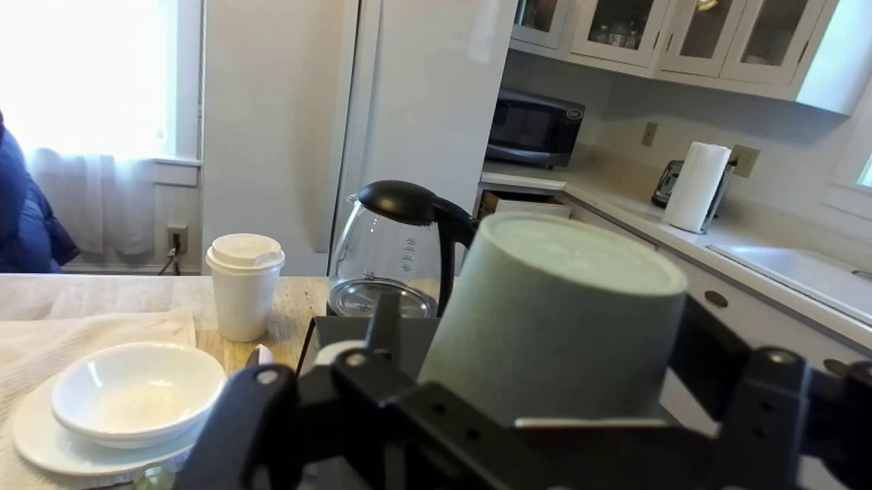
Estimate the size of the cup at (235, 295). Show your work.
Actual size ≈ 13.4 cm
Opposite edges: (225, 338), (251, 234)
Apparent size = sqrt((251 - 225)^2 + (338 - 234)^2) = 107 px
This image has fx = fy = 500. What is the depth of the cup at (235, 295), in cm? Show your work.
Depth = focal length * actual size / apparent size = 500 * 13.4 / 107 = 62.6 cm
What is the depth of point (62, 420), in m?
0.401
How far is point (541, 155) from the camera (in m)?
2.340
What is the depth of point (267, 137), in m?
1.516
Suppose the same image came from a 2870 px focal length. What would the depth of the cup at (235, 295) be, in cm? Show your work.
Depth = focal length * actual size / apparent size = 2870 * 13.4 / 107 = 359.4 cm
